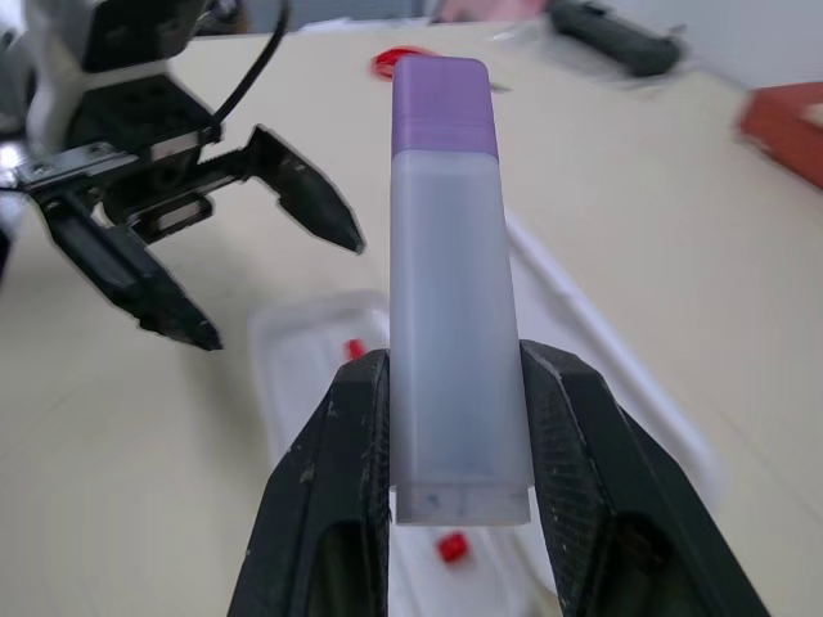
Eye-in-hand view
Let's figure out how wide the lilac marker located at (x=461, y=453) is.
The span of the lilac marker located at (x=461, y=453) from edge to edge is 0.9 in.
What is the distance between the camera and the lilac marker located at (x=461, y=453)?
The camera is separated from the lilac marker located at (x=461, y=453) by 3.4 in.
